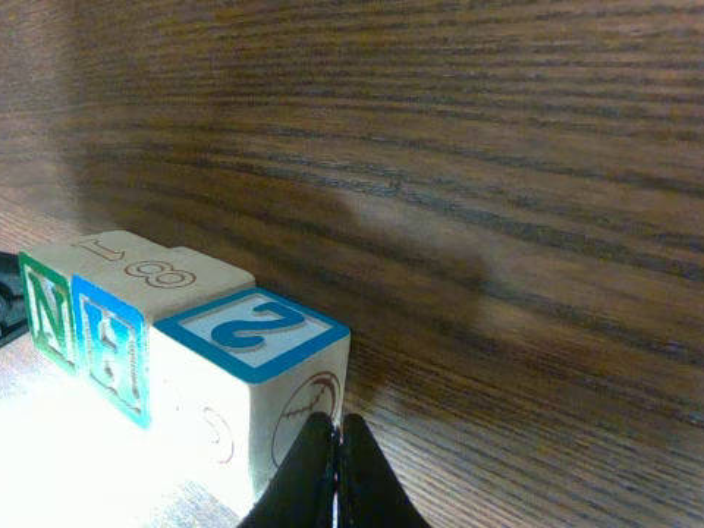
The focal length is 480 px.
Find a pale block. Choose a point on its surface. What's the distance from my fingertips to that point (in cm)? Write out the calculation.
Where the fingertips would meet: pixel (332, 437), depth ≈ 9.5 cm
Pale block: pixel (251, 351), depth ≈ 8.8 cm
Ahead = object depth - fingertip depth = 8.8 - 9.5 = -0.7 cm
Right of the fingertips ≈ -1.5 cm
Down from the fingertips ≈ -1.8 cm
Total distance = √(ahead² + right² + down²) = √((-0.7)² + (-1.5)² + (-1.8)²) = 2.4 cm
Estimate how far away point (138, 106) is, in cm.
13.1
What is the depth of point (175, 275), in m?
0.111
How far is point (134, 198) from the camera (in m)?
0.142
